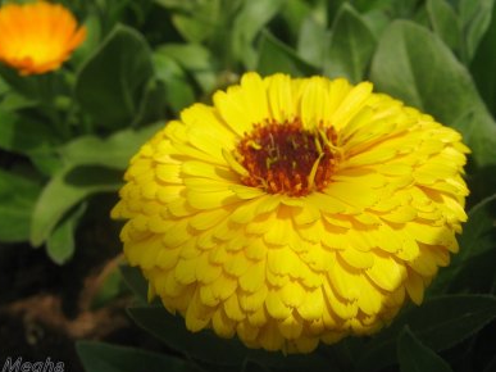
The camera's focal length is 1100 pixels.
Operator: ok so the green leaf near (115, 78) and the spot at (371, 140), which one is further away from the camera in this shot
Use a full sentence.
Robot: Of the pair the green leaf near (115, 78) and the spot at (371, 140), the one farther out is the green leaf near (115, 78).
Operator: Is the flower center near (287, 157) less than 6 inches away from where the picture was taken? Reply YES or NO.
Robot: NO
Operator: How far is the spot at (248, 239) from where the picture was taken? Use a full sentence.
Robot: The picture puts the spot at (248, 239) at a depth of 8.7 inches.
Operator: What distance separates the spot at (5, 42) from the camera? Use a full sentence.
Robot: From the lens, the spot at (5, 42) is about 13.9 inches away.
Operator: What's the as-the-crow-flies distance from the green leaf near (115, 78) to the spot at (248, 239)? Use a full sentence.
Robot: The distance from the green leaf near (115, 78) to the spot at (248, 239) is 5.9 inches.
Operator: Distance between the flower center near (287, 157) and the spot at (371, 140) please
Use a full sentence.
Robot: The Euclidean distance from the flower center near (287, 157) to the spot at (371, 140) measures 0.7 inches.
